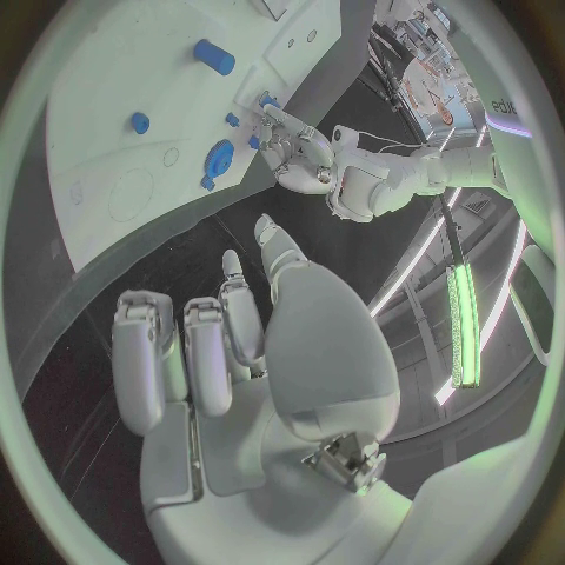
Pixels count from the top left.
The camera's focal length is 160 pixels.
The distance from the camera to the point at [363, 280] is 116.5 cm.
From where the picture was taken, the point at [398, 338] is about 211.1 cm away.
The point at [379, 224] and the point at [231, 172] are 113.7 cm apart.
